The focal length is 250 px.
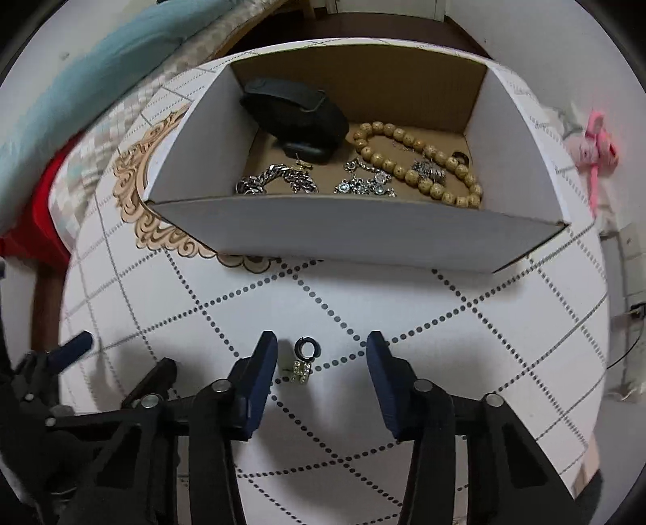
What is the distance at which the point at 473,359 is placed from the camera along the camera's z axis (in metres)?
0.12

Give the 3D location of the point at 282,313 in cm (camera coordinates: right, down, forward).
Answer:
(-2.2, 2.2, 13.9)

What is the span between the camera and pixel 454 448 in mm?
47

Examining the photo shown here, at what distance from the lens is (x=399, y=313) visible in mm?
129

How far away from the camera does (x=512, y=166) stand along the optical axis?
3.69 inches

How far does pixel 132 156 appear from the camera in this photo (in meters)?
0.21

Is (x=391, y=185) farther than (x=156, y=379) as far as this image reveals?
Yes

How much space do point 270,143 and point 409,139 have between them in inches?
4.10

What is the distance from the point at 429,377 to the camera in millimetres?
118

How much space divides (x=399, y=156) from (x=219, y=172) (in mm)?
120

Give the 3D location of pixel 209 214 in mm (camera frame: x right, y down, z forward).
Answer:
(-46, -25, 94)

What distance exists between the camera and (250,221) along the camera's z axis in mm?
98

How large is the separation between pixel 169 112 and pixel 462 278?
36.2 centimetres

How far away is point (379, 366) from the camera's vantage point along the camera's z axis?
0.09 meters

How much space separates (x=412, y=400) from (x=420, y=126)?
18.2cm

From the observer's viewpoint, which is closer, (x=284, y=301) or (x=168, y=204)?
(x=168, y=204)

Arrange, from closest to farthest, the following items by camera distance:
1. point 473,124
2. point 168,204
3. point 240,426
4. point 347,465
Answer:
point 240,426
point 168,204
point 347,465
point 473,124

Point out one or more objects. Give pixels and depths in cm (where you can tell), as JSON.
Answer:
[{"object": "earring", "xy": [304, 360], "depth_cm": 12.9}, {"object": "silver chain", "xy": [279, 180]}, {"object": "table", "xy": [404, 323], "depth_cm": 12.8}, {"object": "bead string", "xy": [420, 160]}, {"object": "box", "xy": [355, 238], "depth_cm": 10.6}]
